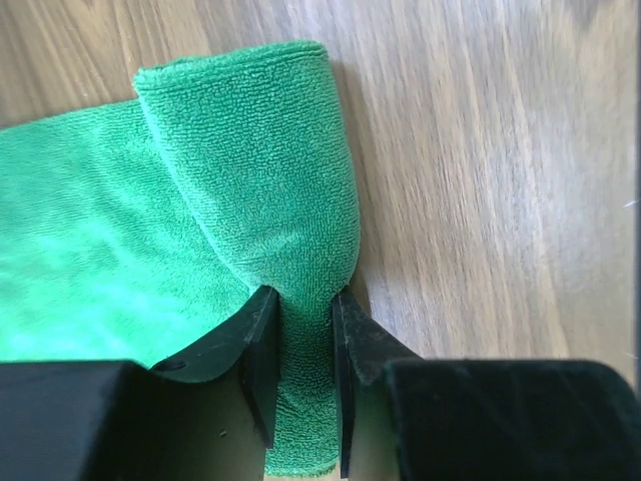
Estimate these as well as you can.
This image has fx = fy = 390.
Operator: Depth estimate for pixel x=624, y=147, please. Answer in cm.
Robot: 13.1 centimeters.
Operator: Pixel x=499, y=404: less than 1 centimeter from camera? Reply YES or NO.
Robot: NO.
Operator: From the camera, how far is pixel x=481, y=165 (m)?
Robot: 0.142 meters.
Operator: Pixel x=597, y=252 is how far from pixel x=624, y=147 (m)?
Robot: 0.038 meters.
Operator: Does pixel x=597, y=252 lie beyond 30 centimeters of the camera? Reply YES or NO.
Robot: NO.
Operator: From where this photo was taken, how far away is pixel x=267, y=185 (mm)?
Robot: 127 millimeters.
